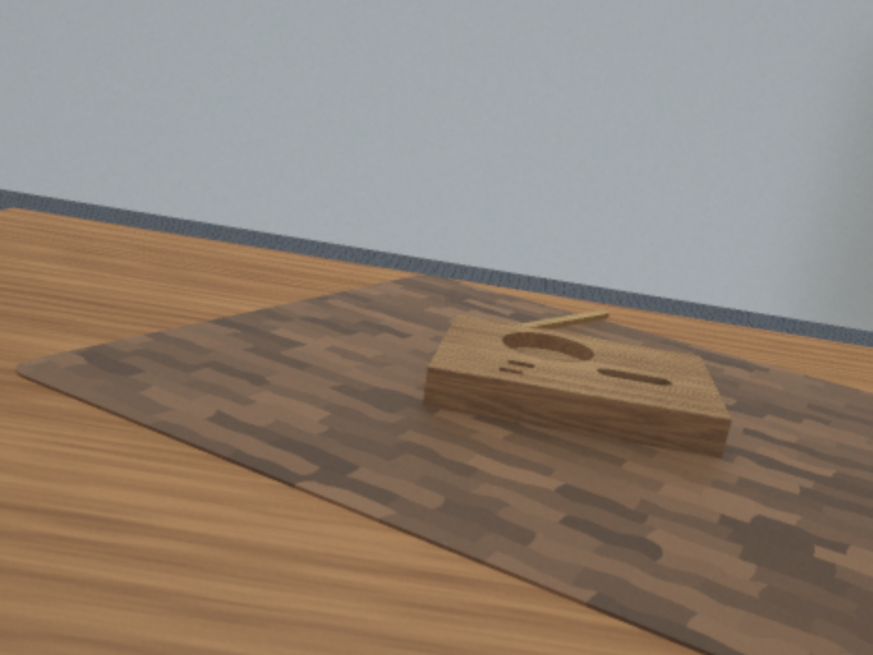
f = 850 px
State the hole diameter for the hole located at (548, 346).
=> Roughly 0.055 m.
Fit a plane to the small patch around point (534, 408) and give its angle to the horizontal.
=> Roughly 90°.
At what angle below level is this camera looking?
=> Roughly 16°.
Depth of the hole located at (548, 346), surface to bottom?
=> Roughly 0.010 m.
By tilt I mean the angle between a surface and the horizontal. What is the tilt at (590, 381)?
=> Roughly 1°.
